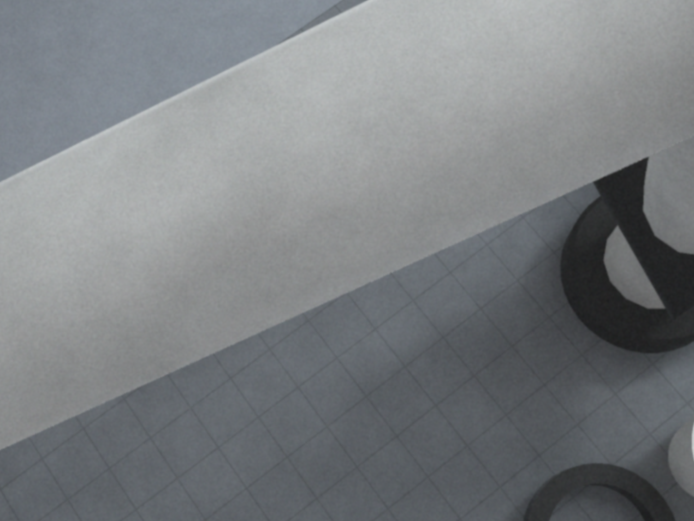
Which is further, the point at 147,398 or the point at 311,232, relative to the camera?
the point at 147,398

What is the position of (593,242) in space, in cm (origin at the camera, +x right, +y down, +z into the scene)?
(18.3, -1.3, 65.1)

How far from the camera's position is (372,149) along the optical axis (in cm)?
22.0

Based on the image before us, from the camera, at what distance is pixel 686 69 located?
8.52 inches

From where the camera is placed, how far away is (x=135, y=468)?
65.2cm

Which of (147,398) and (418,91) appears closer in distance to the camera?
(418,91)

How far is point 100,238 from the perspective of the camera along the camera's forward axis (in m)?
0.23

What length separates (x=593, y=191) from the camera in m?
0.70

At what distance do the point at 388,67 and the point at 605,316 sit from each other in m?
0.46

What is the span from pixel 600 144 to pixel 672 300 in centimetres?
33.3

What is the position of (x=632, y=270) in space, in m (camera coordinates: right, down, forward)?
(0.195, 0.007, 0.597)

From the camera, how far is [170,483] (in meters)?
0.65

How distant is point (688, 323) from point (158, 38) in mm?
1283

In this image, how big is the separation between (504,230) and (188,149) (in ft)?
1.62

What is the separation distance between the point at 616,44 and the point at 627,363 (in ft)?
1.59

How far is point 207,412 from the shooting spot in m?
0.66

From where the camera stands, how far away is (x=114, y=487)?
0.65 m

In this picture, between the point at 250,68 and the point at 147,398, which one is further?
the point at 147,398

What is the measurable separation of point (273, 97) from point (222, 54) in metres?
1.48

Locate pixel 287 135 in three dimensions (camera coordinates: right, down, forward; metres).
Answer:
(-0.015, -0.032, 0.222)

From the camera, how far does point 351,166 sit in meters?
0.22
